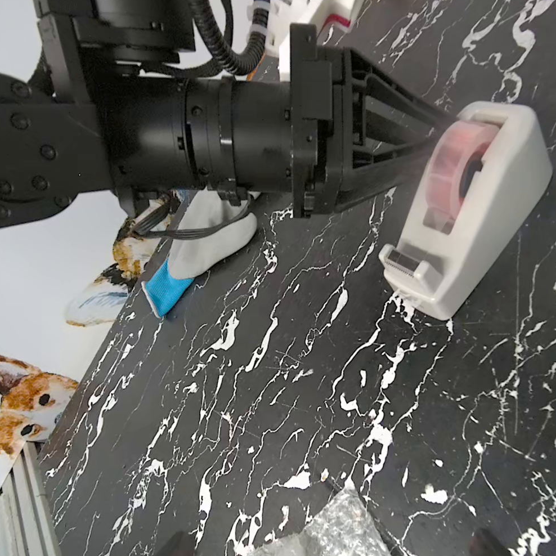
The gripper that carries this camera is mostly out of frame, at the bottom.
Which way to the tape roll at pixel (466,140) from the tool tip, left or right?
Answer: right
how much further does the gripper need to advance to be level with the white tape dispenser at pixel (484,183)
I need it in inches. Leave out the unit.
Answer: 5.9
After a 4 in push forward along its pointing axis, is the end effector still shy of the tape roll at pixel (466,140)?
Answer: Yes
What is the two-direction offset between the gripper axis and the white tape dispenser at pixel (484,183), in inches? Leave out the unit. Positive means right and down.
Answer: (3.1, -2.6)
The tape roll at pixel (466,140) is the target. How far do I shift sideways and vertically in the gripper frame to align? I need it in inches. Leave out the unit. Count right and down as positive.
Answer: (2.8, -3.3)
